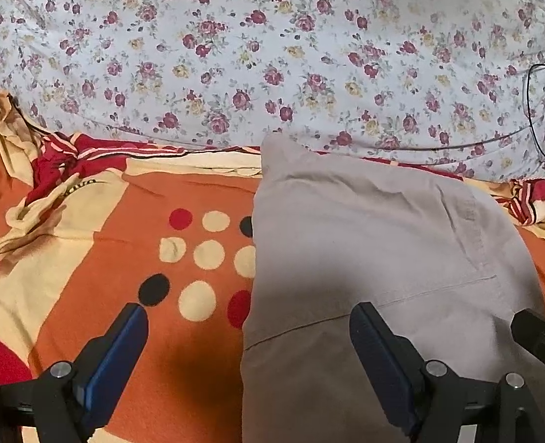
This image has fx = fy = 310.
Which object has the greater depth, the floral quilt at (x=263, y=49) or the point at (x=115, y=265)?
The floral quilt at (x=263, y=49)

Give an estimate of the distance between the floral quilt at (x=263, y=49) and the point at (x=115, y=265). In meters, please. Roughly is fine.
0.36 meters

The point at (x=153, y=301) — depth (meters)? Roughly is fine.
0.22 meters

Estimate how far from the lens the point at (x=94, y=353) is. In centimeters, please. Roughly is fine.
7 centimeters

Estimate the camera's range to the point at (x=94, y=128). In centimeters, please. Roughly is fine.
42 centimeters

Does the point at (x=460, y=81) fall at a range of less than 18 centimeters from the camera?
Nope

